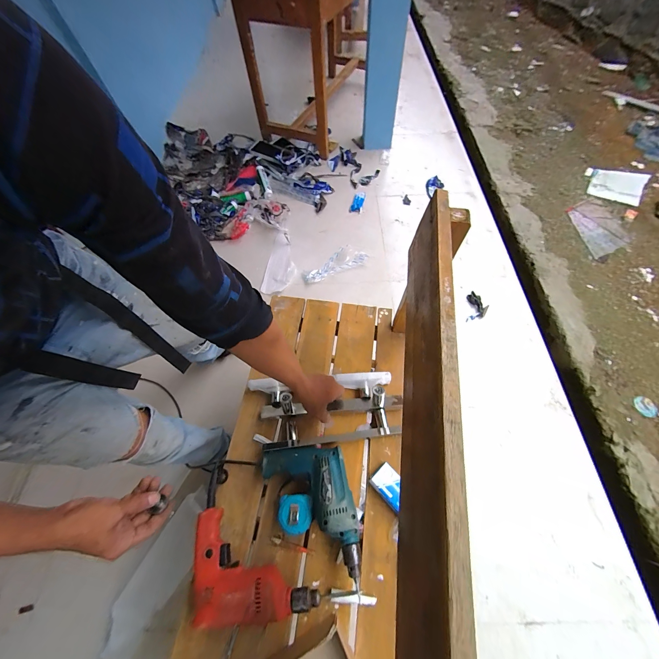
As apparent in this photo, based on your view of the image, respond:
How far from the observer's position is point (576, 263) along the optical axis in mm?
1509

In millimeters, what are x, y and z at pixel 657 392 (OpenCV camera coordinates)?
(1392, 268, 1202)

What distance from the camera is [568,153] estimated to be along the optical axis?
1880 millimetres

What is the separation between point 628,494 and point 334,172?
2009 mm

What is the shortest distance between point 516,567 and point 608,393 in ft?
2.758

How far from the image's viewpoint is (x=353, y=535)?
50.8 cm

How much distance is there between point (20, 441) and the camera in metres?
0.429

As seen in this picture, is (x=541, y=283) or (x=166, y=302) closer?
(x=166, y=302)

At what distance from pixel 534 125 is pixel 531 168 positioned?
17.15 inches

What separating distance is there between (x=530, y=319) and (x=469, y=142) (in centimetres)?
140.7

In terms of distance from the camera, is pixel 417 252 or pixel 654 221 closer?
pixel 417 252

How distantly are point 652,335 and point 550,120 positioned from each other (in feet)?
5.513

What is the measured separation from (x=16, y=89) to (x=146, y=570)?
3.972 ft

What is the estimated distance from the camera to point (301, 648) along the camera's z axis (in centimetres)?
47.0

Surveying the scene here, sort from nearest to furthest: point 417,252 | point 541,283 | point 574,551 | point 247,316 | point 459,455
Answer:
point 459,455
point 247,316
point 417,252
point 574,551
point 541,283

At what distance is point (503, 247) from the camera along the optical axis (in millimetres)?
1433

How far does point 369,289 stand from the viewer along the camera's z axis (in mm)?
1323

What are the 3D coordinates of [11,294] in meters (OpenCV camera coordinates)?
(-0.260, -0.029, 0.231)

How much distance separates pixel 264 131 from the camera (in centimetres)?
179.3

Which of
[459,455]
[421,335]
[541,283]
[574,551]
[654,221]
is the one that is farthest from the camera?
[654,221]

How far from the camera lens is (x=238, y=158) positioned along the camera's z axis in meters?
1.717

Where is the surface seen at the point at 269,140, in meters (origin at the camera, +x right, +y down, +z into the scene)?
(-0.382, -1.203, 1.803)

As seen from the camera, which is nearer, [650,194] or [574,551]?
[574,551]
